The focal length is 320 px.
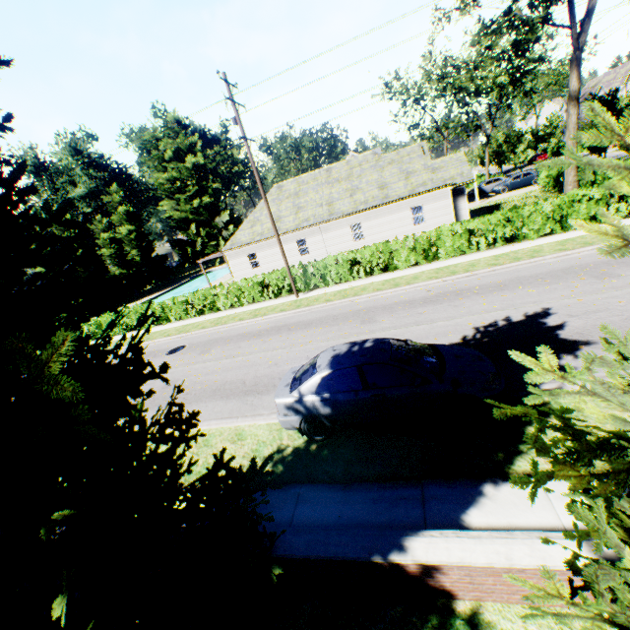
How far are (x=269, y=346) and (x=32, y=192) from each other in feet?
38.2

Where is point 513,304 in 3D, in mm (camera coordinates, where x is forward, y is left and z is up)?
(10531, -6631, 346)

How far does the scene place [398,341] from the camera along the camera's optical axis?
747 centimetres

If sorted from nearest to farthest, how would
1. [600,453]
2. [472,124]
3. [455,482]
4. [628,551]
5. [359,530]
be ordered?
[600,453], [628,551], [359,530], [455,482], [472,124]

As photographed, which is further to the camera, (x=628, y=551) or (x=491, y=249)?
(x=491, y=249)

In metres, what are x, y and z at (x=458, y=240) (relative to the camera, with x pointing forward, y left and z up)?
(16.80, -7.64, 3.96)

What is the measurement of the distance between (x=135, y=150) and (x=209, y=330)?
230 ft

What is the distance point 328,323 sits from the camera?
550 inches

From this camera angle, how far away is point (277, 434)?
7723 millimetres

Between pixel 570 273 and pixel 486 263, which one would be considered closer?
pixel 570 273

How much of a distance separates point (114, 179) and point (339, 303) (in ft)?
201

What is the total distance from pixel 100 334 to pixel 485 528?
92.8ft

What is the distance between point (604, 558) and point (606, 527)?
1754 mm

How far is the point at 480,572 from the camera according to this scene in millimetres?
3641

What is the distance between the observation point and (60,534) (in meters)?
3.98

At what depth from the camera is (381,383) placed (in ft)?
21.1

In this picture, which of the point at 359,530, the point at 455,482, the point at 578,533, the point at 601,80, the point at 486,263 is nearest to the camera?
the point at 578,533

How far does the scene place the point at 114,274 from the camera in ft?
156

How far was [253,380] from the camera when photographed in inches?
433

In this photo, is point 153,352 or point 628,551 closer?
point 628,551

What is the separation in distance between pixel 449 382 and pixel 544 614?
4131 mm

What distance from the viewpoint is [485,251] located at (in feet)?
54.6

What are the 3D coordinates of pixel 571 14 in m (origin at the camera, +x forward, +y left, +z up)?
(16.95, -13.80, 16.18)
